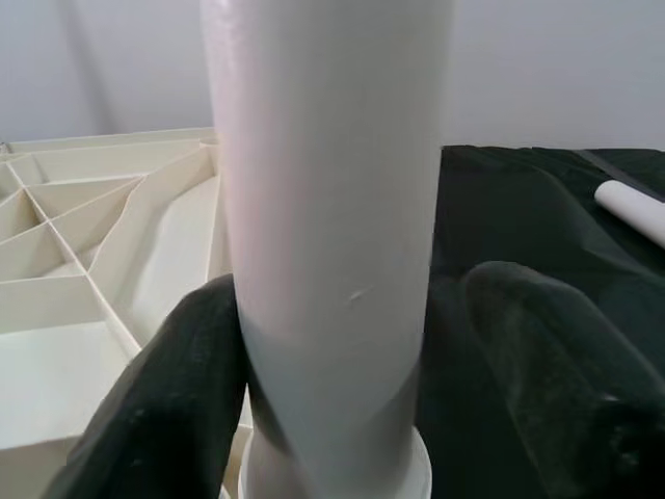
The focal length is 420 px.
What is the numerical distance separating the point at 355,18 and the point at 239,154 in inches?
0.98

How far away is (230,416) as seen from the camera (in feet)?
0.22

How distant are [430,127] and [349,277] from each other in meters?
0.03

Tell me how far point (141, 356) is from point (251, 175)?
0.03 m

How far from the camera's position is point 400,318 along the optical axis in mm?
73

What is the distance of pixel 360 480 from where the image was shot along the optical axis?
8.2 centimetres

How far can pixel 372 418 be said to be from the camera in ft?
0.25

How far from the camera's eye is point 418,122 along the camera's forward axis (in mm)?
61

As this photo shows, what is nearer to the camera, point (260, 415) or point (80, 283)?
point (260, 415)

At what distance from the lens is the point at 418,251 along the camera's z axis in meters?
0.07

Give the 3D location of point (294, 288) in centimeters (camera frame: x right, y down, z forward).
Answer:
(-0.6, 0.7, 6.6)

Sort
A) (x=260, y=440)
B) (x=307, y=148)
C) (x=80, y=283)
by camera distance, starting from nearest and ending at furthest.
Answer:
(x=307, y=148) → (x=260, y=440) → (x=80, y=283)

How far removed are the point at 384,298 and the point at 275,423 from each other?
33 millimetres

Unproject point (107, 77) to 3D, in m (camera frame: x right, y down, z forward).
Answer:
(-0.294, -0.217, 0.547)

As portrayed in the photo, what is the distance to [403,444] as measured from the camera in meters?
0.09

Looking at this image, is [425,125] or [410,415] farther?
[410,415]

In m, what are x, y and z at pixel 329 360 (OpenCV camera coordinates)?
(0.000, 0.020, 0.070)

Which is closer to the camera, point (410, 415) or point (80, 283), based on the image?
point (410, 415)

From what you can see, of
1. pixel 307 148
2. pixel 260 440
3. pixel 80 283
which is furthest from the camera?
pixel 80 283

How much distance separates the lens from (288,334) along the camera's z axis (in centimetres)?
7.0

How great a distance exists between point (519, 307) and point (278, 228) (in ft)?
0.15

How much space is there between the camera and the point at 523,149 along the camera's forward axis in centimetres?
59.1

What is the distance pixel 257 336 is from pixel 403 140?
4.1 cm
